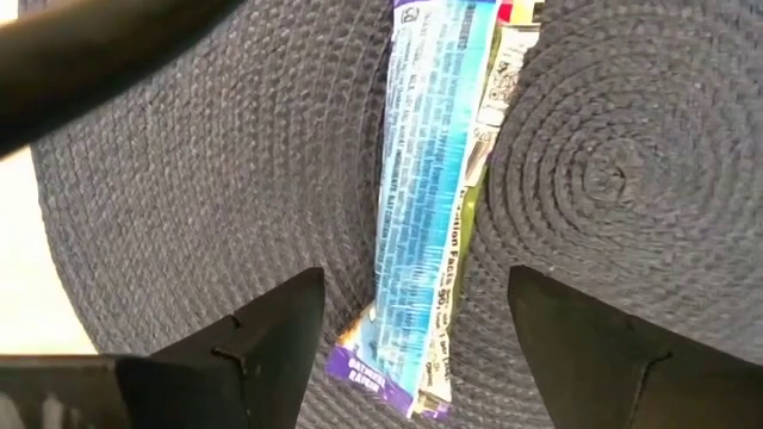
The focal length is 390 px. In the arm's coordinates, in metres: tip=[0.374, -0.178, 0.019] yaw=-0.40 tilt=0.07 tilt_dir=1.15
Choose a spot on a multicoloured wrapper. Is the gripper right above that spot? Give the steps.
Multicoloured wrapper: at (446, 112)
Where the gripper would land: (419, 281)
Offset right in the image ≈ 0.006 m
Offset up in the image ≈ 0.047 m
Image right, in the arm's axes = (cos(yaw), sin(yaw)) = (cos(-0.40), sin(-0.40)) = (0.921, -0.389)
Image up, in the arm's axes = (-sin(yaw), cos(yaw)) = (0.389, 0.921)
Move = offset right × image right + offset up × image up = 0.006 × (0.921, -0.389) + 0.047 × (0.389, 0.921) = (0.024, 0.041) m
Target = tip + move = (0.374, -0.178) + (0.024, 0.041) = (0.398, -0.137) m
Length of the move = √(0.024² + 0.041²) = 0.048 m
Lined up (within 0.02 m)? 0.048 ≥ 0.02, so no
